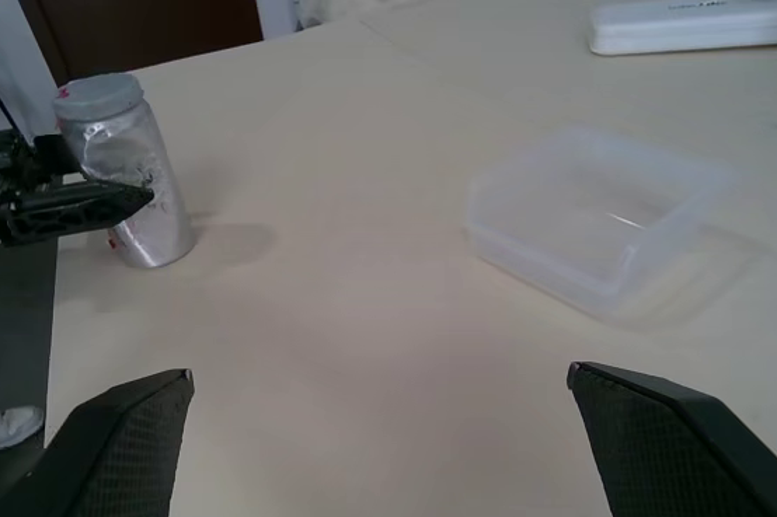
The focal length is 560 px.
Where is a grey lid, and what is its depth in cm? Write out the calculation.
Location: (101, 97)
Edge pixels: (53, 106), (140, 89)
Apparent size = √((140 − 53)² + (106 − 89)²) = 89 px
Real size ≈ 4.8 cm
Distance = focal length × real size / apparent size = 560 × 4.8 / 89 = 30.2 cm
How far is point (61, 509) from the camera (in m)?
0.058
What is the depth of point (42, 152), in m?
0.341
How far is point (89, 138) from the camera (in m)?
0.314
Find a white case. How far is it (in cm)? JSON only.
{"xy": [634, 28], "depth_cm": 56.5}
